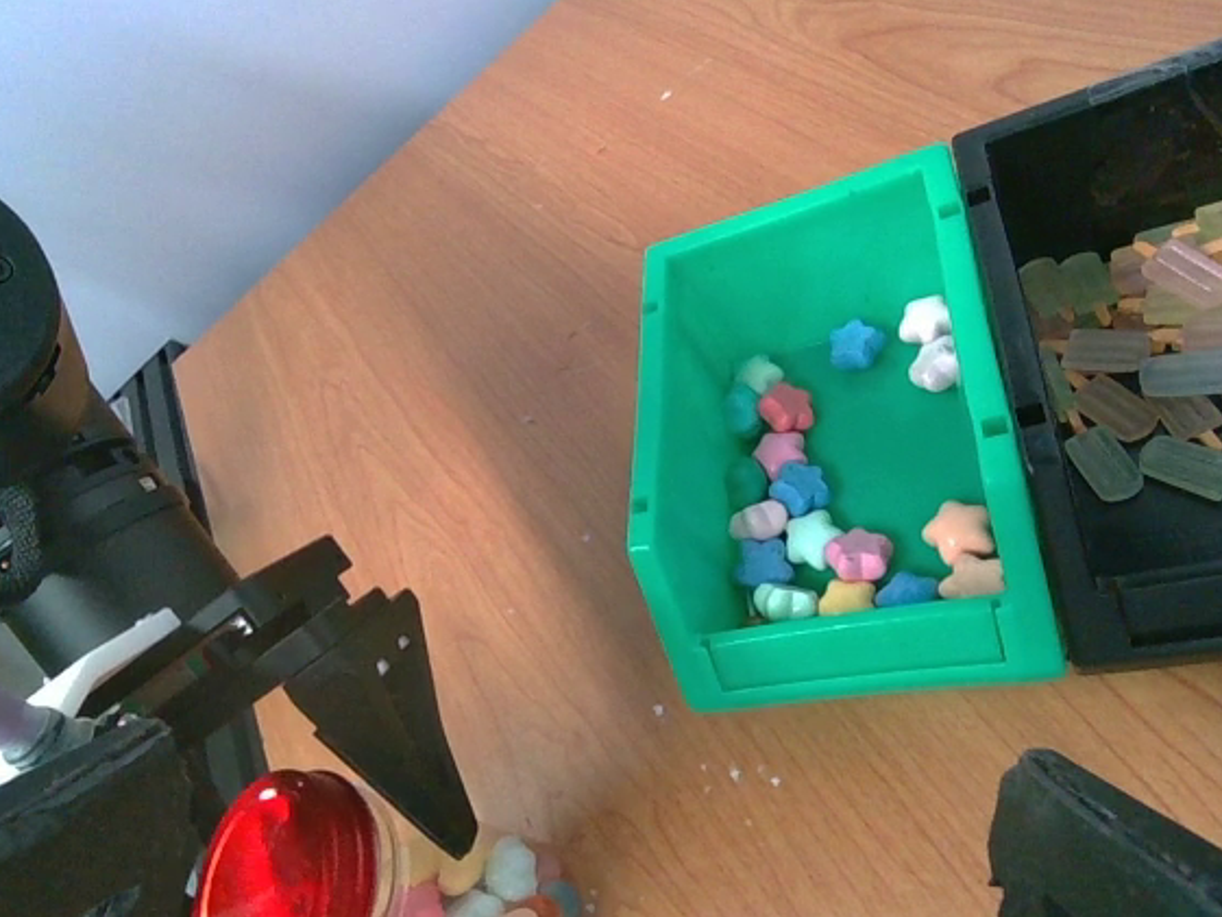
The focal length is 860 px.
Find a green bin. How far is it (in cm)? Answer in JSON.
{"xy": [674, 380], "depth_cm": 32.5}
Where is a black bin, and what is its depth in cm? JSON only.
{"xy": [1196, 595], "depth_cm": 22.4}
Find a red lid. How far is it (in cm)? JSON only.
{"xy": [286, 889], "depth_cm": 22.5}
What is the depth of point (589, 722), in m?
0.352
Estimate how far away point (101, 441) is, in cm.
23.8
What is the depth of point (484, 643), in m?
0.401
